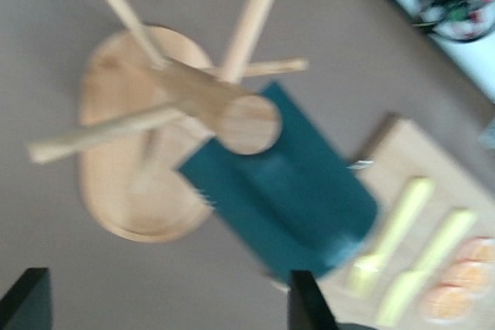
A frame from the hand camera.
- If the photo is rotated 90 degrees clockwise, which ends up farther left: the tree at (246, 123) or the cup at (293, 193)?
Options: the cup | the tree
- the cup
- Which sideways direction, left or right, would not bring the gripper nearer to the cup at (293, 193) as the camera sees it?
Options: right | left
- left
